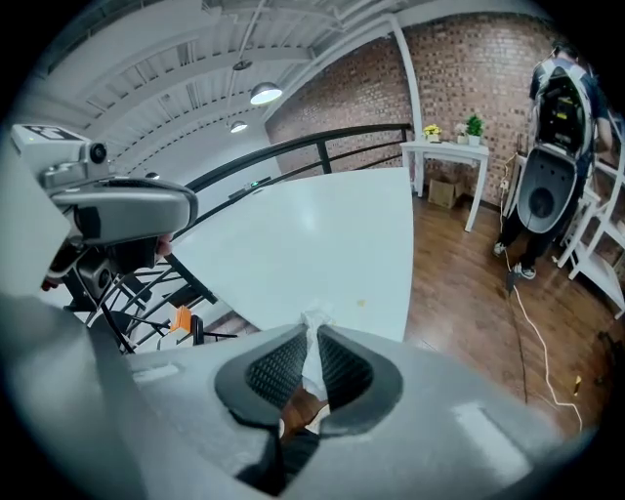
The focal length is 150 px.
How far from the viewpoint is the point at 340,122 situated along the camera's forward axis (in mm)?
2294

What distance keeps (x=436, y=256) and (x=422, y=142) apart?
1.186 metres

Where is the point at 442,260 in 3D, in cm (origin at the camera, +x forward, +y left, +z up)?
(94.5, -101.6, -6.0)

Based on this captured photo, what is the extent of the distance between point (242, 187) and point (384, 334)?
6221mm

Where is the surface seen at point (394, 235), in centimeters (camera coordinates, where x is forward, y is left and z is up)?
(19.4, -11.4, 2.4)

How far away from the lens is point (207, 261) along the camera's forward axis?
29.9 cm

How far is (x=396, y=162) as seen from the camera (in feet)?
6.561

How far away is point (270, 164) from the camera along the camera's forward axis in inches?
204.22

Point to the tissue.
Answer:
[313, 345]

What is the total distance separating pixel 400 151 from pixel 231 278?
2749 millimetres

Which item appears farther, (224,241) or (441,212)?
(441,212)

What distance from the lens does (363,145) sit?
7.520 ft

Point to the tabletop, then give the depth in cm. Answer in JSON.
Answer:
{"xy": [313, 244], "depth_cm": 23.1}

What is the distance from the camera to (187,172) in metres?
3.687

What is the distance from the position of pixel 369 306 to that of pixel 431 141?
1.808 metres

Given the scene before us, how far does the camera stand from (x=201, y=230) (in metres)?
0.544

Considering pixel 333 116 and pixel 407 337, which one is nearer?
pixel 407 337

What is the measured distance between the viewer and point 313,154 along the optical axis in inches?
138.31

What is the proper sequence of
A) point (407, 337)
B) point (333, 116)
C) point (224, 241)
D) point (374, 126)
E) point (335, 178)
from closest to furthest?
1. point (224, 241)
2. point (335, 178)
3. point (407, 337)
4. point (374, 126)
5. point (333, 116)
